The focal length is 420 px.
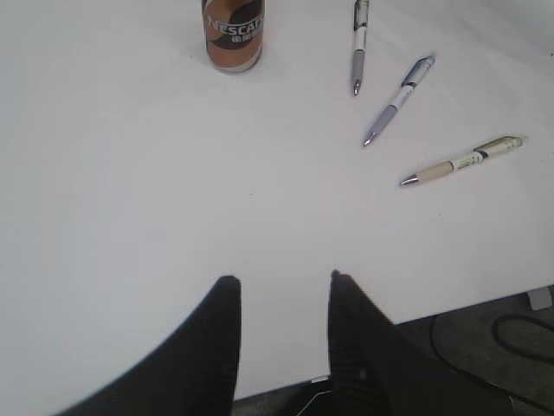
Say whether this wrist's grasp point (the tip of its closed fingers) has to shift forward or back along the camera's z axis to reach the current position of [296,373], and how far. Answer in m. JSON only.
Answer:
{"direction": "forward", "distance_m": 0.221}

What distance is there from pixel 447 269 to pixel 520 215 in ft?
0.315

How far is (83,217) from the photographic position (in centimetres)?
37.5

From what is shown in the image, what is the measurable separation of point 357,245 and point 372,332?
0.997 feet

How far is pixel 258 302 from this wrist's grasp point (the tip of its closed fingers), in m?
0.247

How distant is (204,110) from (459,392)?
392 mm

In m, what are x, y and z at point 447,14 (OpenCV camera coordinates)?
(0.200, -0.211, 0.504)

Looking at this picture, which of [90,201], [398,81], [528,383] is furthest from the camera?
[528,383]

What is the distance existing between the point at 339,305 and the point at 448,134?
0.385m

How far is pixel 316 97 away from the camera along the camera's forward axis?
0.445 m

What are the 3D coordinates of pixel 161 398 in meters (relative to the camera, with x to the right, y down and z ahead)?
(-0.018, 0.031, 0.065)

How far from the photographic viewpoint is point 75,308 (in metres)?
0.346

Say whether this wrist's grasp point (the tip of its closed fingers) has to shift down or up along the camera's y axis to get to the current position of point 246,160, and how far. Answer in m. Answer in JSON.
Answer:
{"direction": "up", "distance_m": 0.064}

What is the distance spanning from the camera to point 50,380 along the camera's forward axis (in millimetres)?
326

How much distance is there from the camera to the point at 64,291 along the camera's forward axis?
35.1 centimetres

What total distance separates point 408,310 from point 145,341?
8.63 inches

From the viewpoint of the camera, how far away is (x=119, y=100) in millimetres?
424

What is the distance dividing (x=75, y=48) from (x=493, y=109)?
17.41 inches

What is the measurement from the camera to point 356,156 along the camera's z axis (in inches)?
16.60

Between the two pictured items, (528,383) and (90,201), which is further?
(528,383)

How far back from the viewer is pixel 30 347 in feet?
1.092

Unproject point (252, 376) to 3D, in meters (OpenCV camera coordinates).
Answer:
(-0.020, 0.144, 0.338)

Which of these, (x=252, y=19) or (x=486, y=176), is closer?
(x=252, y=19)

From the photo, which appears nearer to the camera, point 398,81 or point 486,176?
point 486,176

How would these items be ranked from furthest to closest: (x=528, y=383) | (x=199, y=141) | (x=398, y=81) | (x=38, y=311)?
1. (x=528, y=383)
2. (x=398, y=81)
3. (x=199, y=141)
4. (x=38, y=311)

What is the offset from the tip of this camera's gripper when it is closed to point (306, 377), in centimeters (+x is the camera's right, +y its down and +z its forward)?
(2.1, 11.4, 22.1)

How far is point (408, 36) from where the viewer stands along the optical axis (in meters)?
0.487
